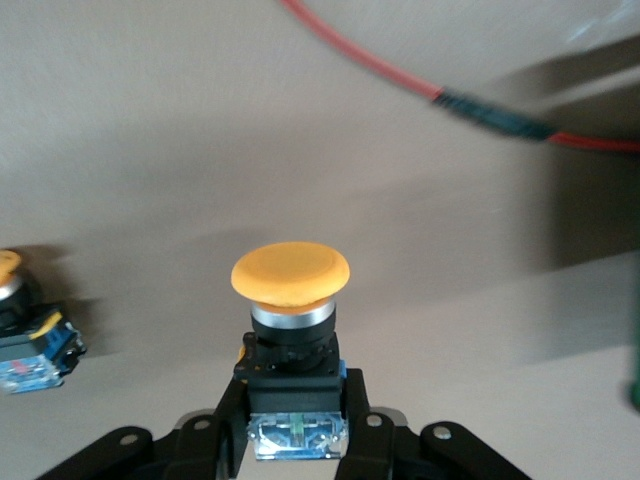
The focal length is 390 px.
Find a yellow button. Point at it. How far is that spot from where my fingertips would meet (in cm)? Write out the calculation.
Where the fingertips would meet: at (298, 390), depth ≈ 16.4 cm
Yellow button: at (290, 274), depth ≈ 12.2 cm
Ahead = object depth - fingertip depth = 12.2 - 16.4 = -4.2 cm
Right of the fingertips ≈ 0.0 cm
Down from the fingertips ≈ -5.3 cm
Total distance = sqrt(ahead^2 + right^2 + down^2) = sqrt((-4.2)^2 + 0.0^2 + (-5.3)^2) = 6.8 cm
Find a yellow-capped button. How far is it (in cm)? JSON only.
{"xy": [10, 259], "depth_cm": 20.5}
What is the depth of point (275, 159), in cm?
19.9
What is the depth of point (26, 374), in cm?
21.8
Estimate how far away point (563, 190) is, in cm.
20.7
